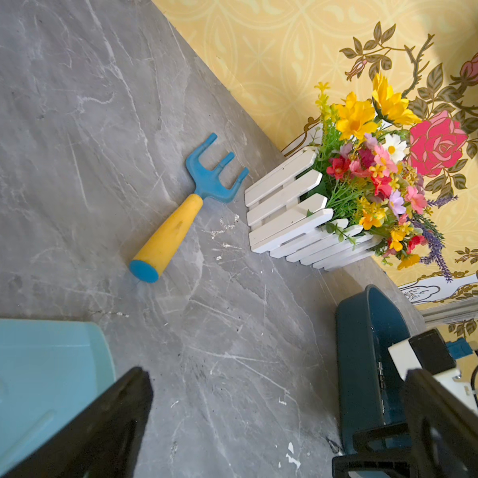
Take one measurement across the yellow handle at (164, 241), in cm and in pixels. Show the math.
Real span ≈ 10.1 cm
Edge pixels: (138, 278), (199, 196)
Span in pixels = √((199 − 138)² + (278 − 196)²) = 102 px
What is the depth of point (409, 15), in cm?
39.1
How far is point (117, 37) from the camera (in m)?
0.308
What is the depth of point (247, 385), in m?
0.266
